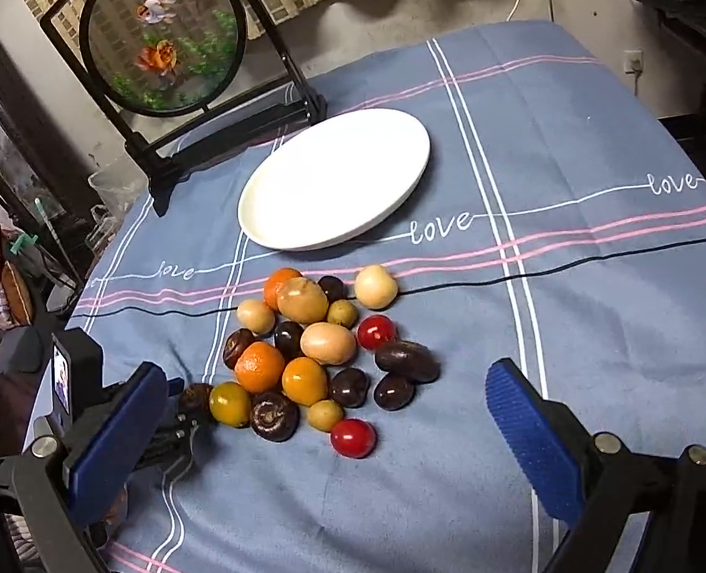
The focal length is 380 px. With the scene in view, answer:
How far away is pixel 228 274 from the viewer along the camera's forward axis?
0.462 meters

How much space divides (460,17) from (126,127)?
3.280ft

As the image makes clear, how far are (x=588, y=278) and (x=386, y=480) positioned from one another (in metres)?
0.217

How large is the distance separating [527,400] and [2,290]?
7.595 feet

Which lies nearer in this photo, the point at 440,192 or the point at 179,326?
the point at 440,192

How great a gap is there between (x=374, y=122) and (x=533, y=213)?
10.66 inches

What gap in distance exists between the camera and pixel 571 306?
0.864ft

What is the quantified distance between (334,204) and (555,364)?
0.308 metres

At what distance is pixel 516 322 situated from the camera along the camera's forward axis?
0.282 metres

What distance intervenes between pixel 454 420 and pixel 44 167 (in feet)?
5.899

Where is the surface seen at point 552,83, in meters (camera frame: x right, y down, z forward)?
(0.272, -0.262, 0.407)

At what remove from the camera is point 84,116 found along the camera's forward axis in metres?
1.245

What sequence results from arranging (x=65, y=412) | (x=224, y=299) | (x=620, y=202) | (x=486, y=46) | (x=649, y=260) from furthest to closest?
(x=486, y=46) → (x=224, y=299) → (x=620, y=202) → (x=649, y=260) → (x=65, y=412)

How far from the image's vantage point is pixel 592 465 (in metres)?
0.066

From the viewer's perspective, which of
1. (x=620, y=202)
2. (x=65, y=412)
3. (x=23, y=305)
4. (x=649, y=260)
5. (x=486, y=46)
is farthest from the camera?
(x=23, y=305)

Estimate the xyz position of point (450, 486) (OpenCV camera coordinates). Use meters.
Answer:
(0.068, 0.138, 0.231)

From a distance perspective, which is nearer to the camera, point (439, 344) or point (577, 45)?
point (439, 344)

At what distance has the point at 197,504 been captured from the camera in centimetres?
28.1

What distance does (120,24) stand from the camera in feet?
1.387

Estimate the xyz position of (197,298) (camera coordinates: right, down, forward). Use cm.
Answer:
(-19.5, 1.8, 45.7)

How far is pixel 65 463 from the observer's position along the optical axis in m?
0.059

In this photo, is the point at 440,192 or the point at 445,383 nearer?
the point at 445,383

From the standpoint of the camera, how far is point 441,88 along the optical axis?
495 millimetres
